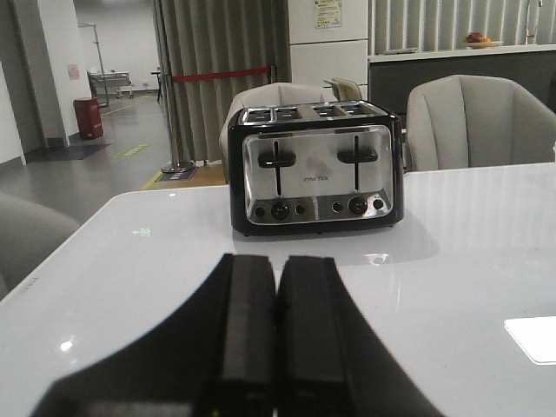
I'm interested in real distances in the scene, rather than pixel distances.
Prompt: what is distance between the point at (152,274) and the point at (162,252)
Response: 6.4 centimeters.

Prompt: what is distance between the point at (457,210) and the point at (234,154)
Response: 38.4 centimeters.

Prompt: what is distance between the point at (75,347) and the point at (530,221)
Response: 63.3 centimeters.

